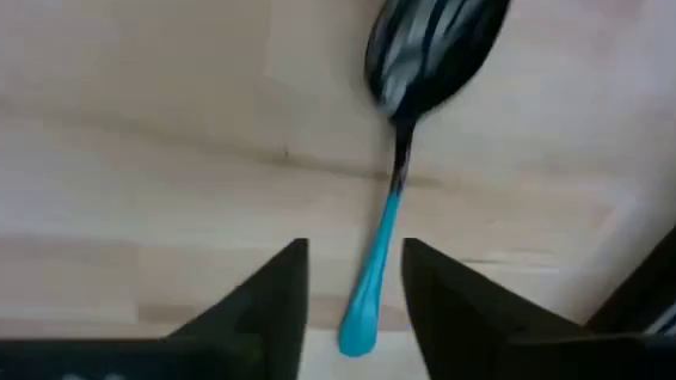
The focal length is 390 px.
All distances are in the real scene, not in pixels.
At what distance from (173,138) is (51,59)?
36 millimetres

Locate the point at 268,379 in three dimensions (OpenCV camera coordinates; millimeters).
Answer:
(-10, 28, 56)

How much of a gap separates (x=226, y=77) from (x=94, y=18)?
3.4 centimetres

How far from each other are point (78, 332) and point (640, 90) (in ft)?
0.763

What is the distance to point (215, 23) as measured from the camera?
100 mm

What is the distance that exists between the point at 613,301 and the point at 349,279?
13.6 centimetres

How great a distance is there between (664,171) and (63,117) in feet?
0.687

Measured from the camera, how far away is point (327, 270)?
0.160m

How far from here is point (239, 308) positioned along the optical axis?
6.5 cm

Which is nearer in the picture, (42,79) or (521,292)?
(42,79)

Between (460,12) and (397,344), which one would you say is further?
(397,344)

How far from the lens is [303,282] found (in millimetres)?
87

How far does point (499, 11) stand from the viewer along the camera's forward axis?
0.094 m

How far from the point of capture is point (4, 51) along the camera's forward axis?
9.6 centimetres

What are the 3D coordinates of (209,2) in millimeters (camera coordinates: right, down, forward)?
(-32, -47, 97)

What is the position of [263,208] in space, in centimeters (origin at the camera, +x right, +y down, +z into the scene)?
(-2.6, 0.6, 13.6)

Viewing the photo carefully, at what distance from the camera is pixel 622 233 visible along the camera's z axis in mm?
171

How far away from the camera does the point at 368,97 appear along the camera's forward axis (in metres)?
0.118

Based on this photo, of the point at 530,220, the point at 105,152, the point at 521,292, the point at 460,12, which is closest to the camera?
the point at 460,12

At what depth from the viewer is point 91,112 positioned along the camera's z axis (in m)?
0.108

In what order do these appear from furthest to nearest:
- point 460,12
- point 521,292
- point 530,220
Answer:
point 521,292, point 530,220, point 460,12

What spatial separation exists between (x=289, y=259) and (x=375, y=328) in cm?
9.9
